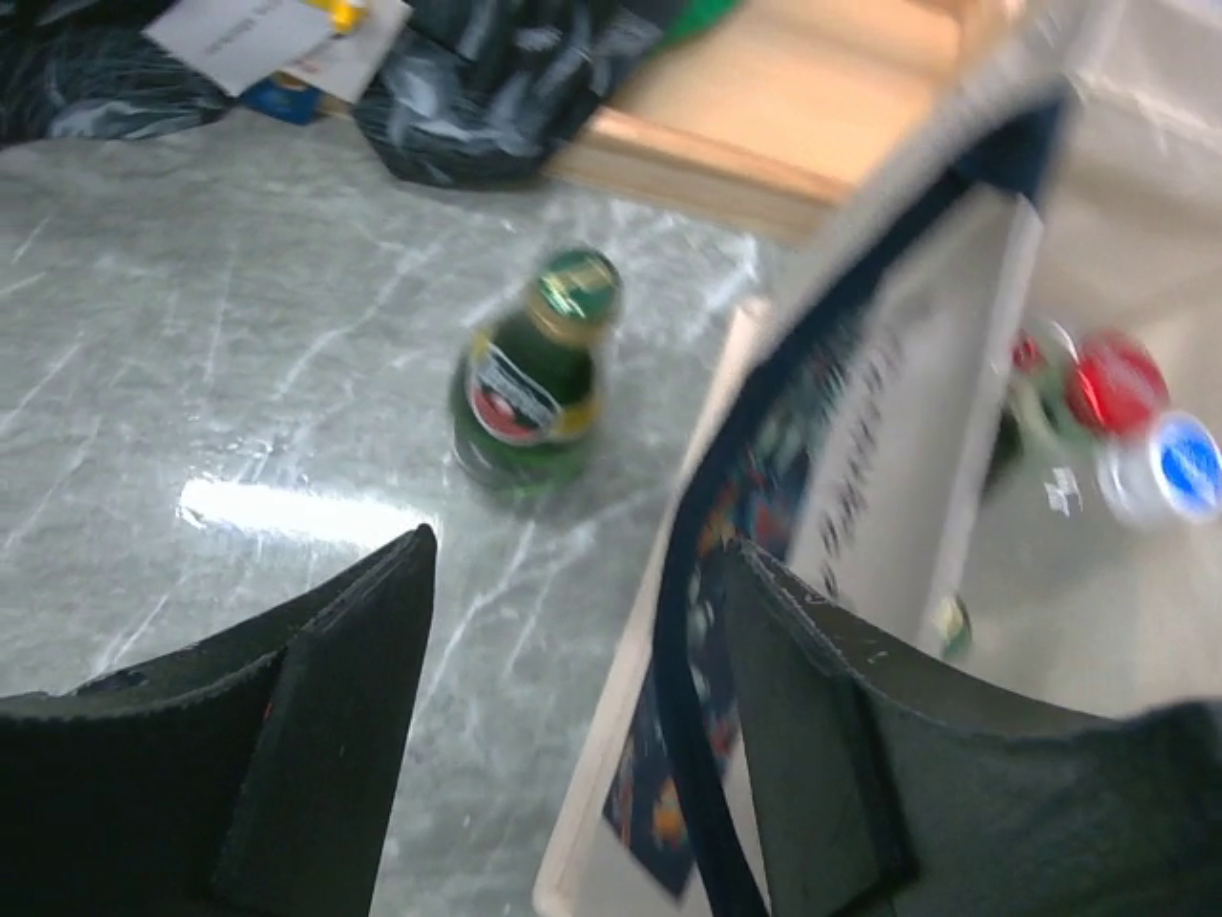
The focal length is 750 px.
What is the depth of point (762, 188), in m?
0.417
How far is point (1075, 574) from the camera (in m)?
0.291
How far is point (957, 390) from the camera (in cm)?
18.1
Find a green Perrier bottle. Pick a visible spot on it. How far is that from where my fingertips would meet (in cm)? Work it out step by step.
Where the fingertips would meet: at (578, 552), depth ≈ 14.9 cm
Green Perrier bottle: at (524, 392), depth ≈ 27.0 cm
Forward = object depth - fingertip depth = 27.0 - 14.9 = 12.1 cm
Right of the fingertips ≈ -2.4 cm
Down from the fingertips ≈ -4.3 cm
Total distance = sqrt(forward^2 + right^2 + down^2) = sqrt(12.1^2 + (-2.4)^2 + (-4.3)^2) = 13.1 cm
